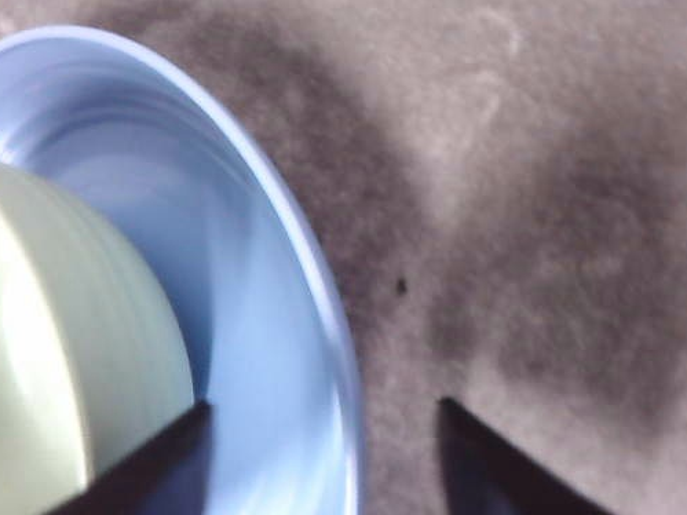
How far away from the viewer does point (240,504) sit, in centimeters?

16.4 cm

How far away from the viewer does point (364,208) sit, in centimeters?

14.4 cm

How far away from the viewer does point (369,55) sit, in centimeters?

14.1 cm

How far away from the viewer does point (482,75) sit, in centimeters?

12.9 cm

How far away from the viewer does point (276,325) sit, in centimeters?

15.4 cm

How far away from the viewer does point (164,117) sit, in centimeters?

16.0 cm

